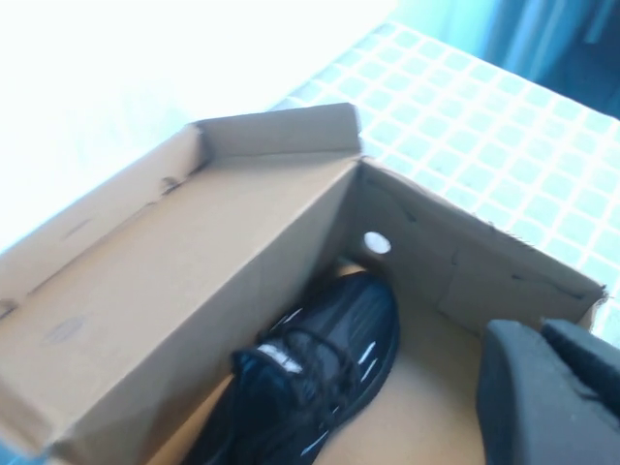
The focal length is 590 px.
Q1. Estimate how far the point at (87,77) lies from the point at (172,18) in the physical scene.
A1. It's about 9.3 cm.

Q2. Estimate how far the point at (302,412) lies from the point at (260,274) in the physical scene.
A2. It's about 10.3 cm.

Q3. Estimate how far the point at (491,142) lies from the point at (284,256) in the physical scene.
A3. It's about 36.4 cm.

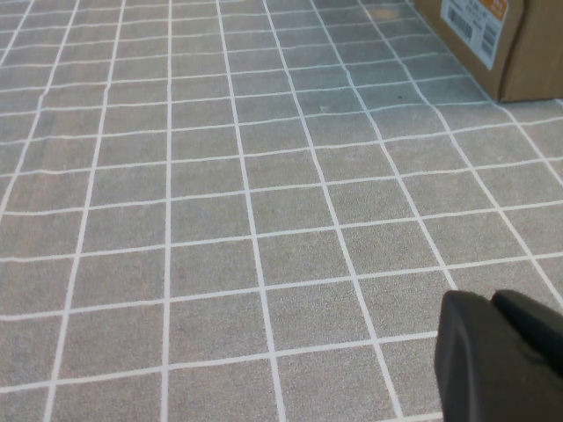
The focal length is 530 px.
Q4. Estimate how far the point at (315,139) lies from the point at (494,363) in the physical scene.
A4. It's about 30.0 cm.

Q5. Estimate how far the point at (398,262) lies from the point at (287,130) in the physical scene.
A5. It's about 14.0 cm.

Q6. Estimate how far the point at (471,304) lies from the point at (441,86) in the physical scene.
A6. It's about 35.1 cm.

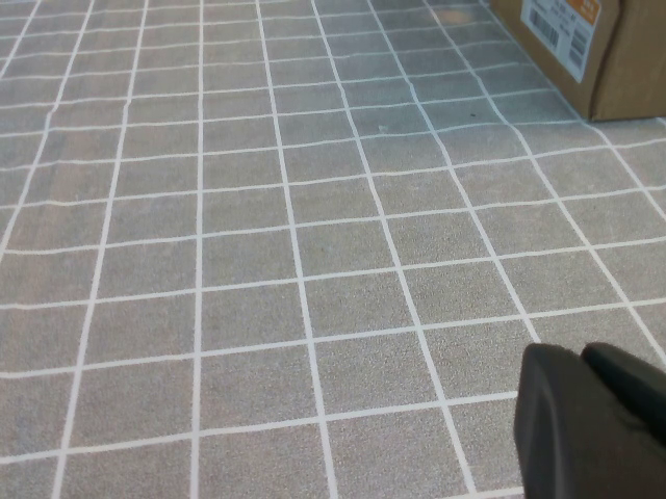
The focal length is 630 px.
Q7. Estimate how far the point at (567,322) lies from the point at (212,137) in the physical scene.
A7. It's about 23.6 cm.

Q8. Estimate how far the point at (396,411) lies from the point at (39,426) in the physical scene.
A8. It's about 13.8 cm.

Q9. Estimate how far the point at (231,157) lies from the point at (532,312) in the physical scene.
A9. It's about 19.6 cm.

